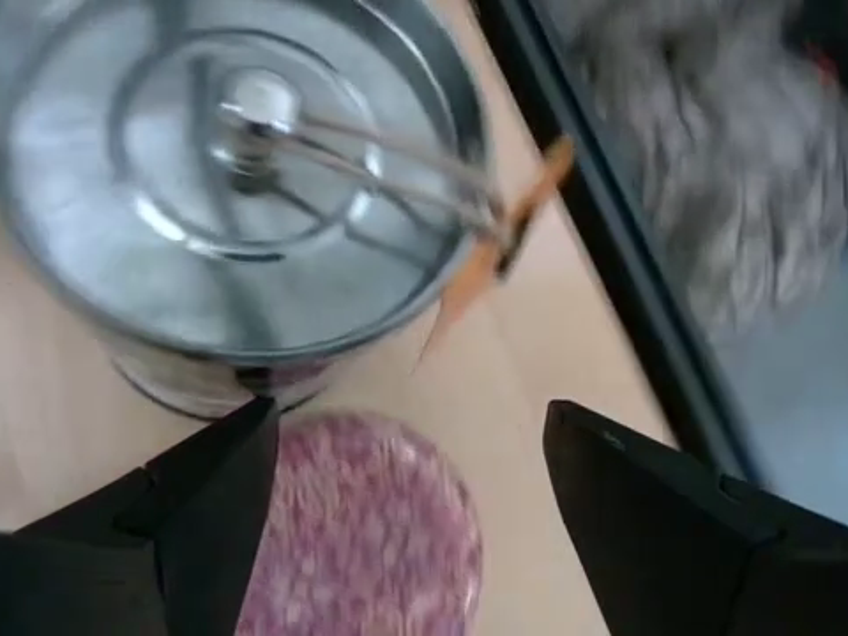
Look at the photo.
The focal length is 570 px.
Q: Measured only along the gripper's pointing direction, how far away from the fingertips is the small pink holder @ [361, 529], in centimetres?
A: About 0.8 cm, forward only.
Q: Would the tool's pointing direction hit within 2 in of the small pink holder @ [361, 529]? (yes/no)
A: Yes
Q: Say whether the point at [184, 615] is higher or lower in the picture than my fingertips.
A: In the picture, the point at [184, 615] appears lower than the fingertips.
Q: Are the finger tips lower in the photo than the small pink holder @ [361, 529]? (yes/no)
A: No.
